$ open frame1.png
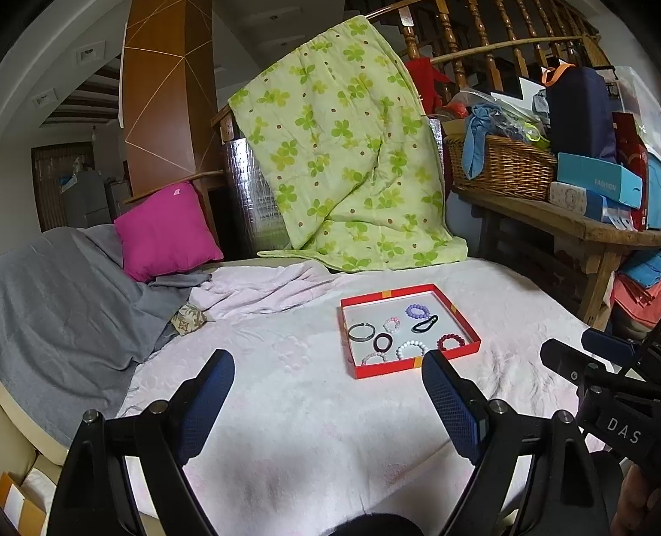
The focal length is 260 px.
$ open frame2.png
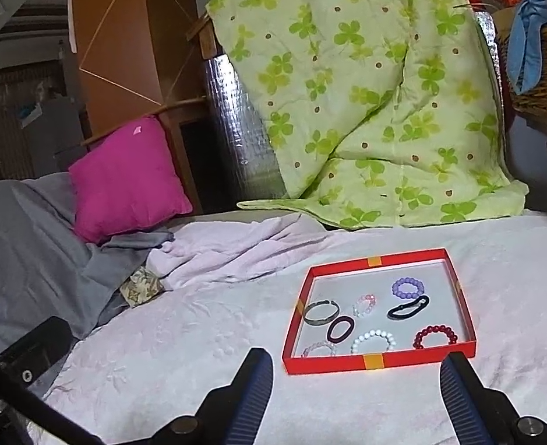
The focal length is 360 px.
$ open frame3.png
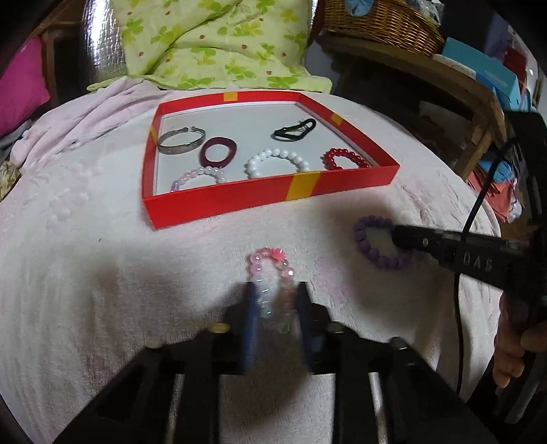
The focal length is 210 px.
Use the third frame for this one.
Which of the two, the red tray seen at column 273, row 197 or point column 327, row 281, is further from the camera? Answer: The red tray seen at column 273, row 197, it's more distant.
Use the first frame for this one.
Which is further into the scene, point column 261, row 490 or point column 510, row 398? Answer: It's point column 510, row 398.
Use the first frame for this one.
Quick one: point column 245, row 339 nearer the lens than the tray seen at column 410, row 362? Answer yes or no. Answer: No.
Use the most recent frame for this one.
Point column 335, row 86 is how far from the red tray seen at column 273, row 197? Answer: I'd say 112.1 centimeters.
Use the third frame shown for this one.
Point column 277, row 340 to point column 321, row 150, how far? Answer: It's about 22.4 centimeters.
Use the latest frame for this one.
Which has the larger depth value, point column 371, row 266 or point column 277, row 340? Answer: Point column 371, row 266.
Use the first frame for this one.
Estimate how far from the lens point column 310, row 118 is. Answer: It's roughly 104.1 centimeters from the lens.
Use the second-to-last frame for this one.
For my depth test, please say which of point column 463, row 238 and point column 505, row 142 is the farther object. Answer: Farther: point column 505, row 142
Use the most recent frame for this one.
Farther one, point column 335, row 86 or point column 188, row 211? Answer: Point column 335, row 86 is deeper.
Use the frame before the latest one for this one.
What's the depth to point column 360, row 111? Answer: Somewhere near 105.7 centimeters.
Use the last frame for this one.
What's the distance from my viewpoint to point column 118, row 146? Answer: Estimated at 23.7 centimeters.
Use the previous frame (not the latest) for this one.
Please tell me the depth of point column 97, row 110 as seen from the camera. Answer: Point column 97, row 110 sits about 121.9 centimeters away.
